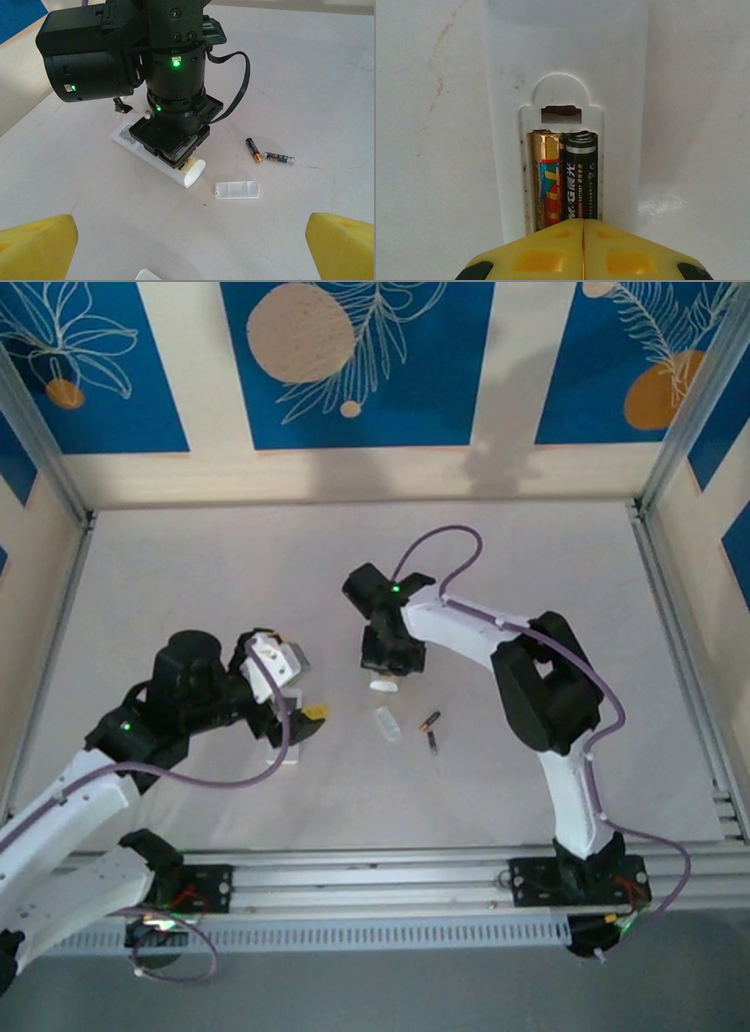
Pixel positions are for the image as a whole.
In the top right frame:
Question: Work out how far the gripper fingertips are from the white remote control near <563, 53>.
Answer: Around 5.8 cm, I'd say.

